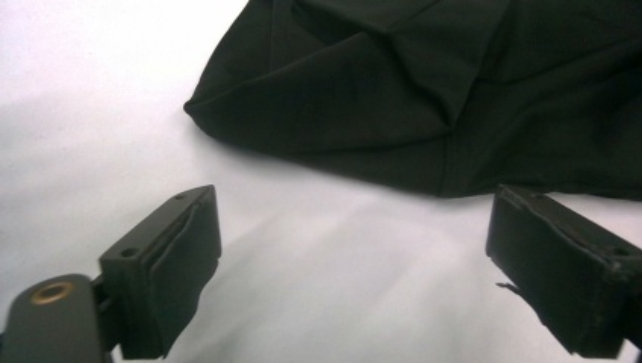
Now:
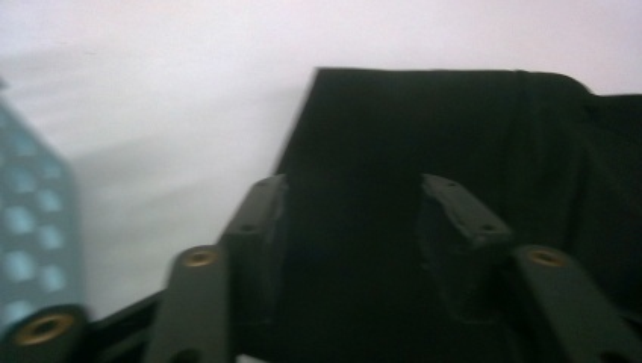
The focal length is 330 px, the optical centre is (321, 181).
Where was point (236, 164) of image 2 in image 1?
[138, 119]
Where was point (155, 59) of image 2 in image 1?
[31, 16]
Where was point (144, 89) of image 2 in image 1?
[17, 49]
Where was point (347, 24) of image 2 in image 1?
out of view
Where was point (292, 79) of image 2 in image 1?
[203, 26]
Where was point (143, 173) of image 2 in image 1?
[15, 140]
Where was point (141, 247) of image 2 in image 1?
[12, 224]
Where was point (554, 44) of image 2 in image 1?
out of view
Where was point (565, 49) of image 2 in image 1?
out of view
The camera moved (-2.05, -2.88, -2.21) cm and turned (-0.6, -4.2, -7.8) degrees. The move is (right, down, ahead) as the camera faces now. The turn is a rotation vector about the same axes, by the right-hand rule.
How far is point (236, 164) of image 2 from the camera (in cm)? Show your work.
Same point in image 1: (138, 119)
Lens distortion: small
With the camera's turn undone = (138, 119) rotated by (0.6, 4.2, 7.8) degrees = (178, 96)
Parallax in y = 96 - 164 = -68 px
Pixels from centre = 96 - 181 = -85 px
Depth = (focal length × move down - pixels from centre × move ahead) / parallax = (330 × (-2.88) - (-85) × (-2.21)) / (-68) = (-950.4 - 187.85) / (-68) = -1138.25 / (-68) = 16.7 cm
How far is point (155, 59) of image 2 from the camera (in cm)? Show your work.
Same point in image 1: (31, 16)
Lens distortion: small
With the camera's turn undone = (31, 16) rotated by (0.6, 4.2, 7.8) degrees = (93, -13)
Parallax in y = -13 - 59 = -72 px
Pixels from centre = -13 - 181 = -194 px
Depth = (focal length × move down - pixels from centre × move ahead) / parallax = (330 × (-2.88) - (-194) × (-2.21)) / (-72) = (-950.4 - 428.74) / (-72) = -1379.14 / (-72) = 19.2 cm
